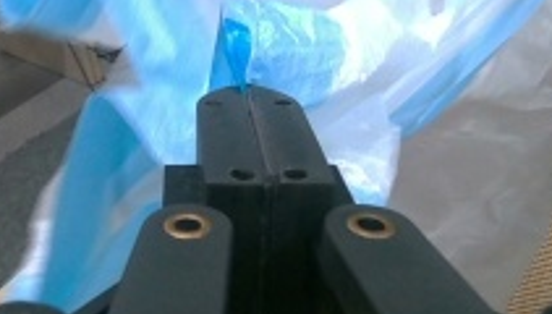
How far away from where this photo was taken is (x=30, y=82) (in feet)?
6.06

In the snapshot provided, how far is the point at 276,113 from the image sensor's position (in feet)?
0.37

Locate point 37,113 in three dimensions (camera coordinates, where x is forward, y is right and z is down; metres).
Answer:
(1.704, -0.751, -0.134)

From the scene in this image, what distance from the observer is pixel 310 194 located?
84mm

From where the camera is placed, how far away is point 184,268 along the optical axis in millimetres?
65

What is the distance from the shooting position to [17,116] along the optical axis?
1.69m

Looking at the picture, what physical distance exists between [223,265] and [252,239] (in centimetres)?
1.9

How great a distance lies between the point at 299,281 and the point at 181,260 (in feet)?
0.09

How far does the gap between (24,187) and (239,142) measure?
150.1cm

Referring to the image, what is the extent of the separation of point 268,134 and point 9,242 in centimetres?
136.8

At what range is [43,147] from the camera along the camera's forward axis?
5.148 feet

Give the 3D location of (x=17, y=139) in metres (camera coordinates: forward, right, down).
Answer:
(1.604, -0.771, -0.047)

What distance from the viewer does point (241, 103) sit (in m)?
0.12

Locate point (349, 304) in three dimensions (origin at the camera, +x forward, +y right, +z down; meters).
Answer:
(0.068, 0.008, 0.017)

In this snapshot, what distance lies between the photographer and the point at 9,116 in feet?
5.56

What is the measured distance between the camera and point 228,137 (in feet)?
0.32
